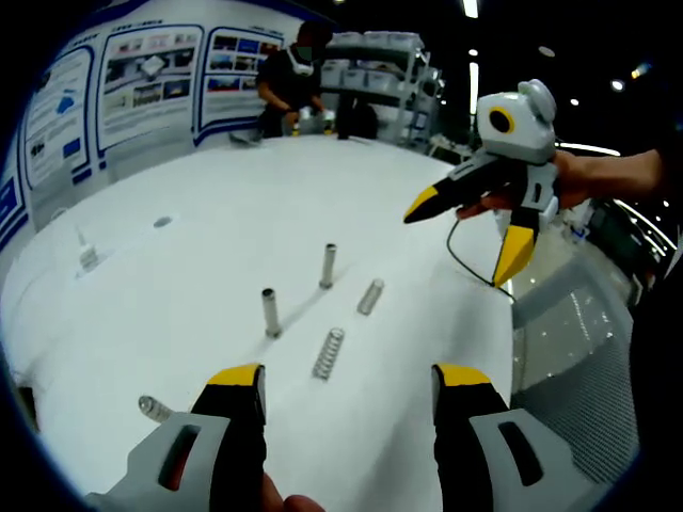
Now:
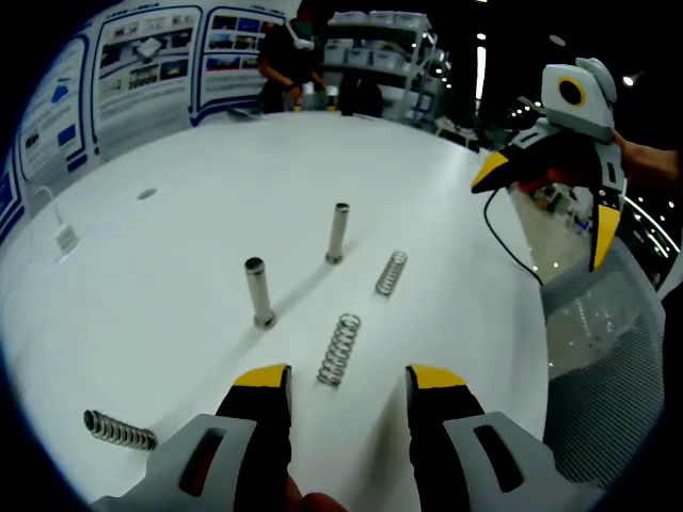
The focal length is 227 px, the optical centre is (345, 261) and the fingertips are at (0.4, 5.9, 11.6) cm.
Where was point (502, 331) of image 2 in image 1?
[464, 343]
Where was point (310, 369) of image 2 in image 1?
[305, 367]
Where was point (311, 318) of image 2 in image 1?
[307, 331]
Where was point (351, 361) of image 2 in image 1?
[337, 362]
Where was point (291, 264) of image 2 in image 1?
[293, 289]
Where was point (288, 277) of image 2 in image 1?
[292, 299]
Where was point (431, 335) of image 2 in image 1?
[401, 345]
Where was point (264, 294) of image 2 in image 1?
[274, 314]
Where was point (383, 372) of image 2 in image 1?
[362, 372]
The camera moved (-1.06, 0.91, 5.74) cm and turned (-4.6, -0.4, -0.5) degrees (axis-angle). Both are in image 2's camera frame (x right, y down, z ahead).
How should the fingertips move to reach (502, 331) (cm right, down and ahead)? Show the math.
Match in image 1: (464, 343)
Lens distortion: too large to triangulate
Depth ≈ 17.9 cm
Right of the camera ≈ 15.7 cm
Down from the camera ≈ 6.9 cm
From the fingertips = (right, down, depth) − fingertips = (15.7, 6.9, 17.9) − (0.4, 5.9, 11.6) = (15.3, 1.0, 6.3) cm
Would closing now pinch that exact spot? no
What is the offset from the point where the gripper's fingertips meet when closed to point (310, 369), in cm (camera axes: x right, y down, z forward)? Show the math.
Match in image 1: (305, 367)
Lens distortion: too large to triangulate
Depth ≈ 13.5 cm
Right of the camera ≈ -2.3 cm
Down from the camera ≈ 7.0 cm
From the fingertips = (right, down, depth) − fingertips = (-2.3, 7.0, 13.5) − (0.4, 5.9, 11.6) = (-2.7, 1.1, 1.9) cm
Would closing now pinch that exact spot? no
